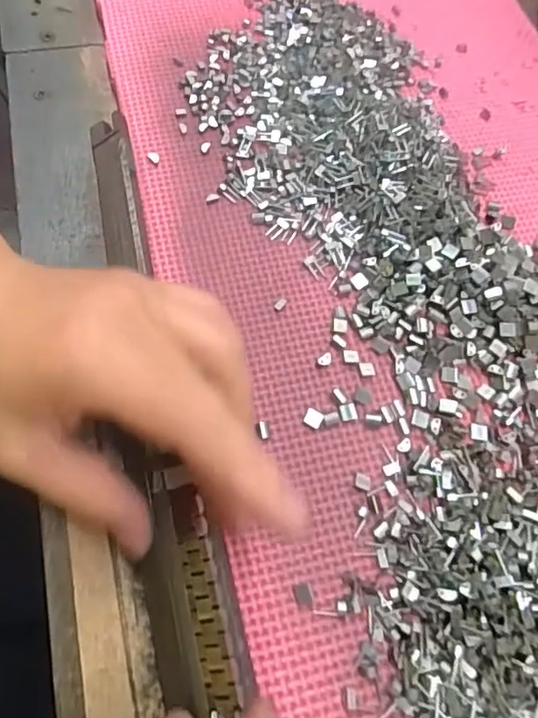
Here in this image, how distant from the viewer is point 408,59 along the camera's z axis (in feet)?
1.02

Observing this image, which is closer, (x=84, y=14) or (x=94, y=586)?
(x=94, y=586)

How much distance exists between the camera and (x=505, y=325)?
0.27 meters

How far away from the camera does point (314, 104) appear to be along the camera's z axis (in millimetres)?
284

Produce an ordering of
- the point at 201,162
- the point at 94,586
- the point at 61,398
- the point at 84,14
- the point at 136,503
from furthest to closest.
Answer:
the point at 84,14 → the point at 201,162 → the point at 94,586 → the point at 136,503 → the point at 61,398

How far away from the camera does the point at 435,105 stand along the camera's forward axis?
0.31 metres

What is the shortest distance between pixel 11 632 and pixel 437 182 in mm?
395

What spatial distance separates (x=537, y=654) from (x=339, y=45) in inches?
11.10

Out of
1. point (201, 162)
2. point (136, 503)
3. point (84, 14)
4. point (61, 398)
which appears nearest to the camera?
point (61, 398)

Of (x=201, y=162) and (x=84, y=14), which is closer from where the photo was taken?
(x=201, y=162)

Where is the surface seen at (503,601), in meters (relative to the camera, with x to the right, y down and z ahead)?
(0.079, 0.080, 0.231)

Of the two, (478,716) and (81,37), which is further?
(81,37)

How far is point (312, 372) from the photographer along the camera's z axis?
25.3 cm

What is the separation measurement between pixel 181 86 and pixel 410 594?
255 mm

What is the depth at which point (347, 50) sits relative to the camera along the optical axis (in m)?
0.29

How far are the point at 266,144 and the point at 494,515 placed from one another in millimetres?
193

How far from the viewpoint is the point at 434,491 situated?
247 millimetres

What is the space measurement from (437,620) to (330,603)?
0.04m

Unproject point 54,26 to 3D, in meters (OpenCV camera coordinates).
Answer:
(-0.132, -0.205, 0.293)

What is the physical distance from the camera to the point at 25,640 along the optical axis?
400 millimetres

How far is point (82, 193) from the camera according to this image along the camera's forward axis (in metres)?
0.27

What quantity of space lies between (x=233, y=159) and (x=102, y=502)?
17.3 cm

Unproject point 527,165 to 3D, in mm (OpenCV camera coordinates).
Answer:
(140, -109, 309)
